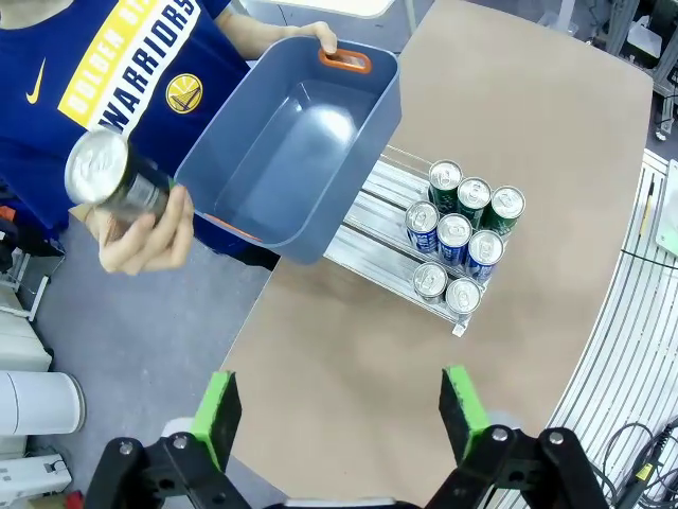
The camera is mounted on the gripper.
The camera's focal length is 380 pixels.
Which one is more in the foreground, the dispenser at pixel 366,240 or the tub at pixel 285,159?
The tub.
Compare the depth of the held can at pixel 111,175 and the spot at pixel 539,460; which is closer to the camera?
The spot at pixel 539,460.
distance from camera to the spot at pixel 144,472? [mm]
84 mm.
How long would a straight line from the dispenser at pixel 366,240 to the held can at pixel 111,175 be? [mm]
518 mm.
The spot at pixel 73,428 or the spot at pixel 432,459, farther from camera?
The spot at pixel 73,428.
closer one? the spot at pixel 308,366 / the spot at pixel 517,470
The spot at pixel 517,470.
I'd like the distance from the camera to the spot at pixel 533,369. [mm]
591 mm.
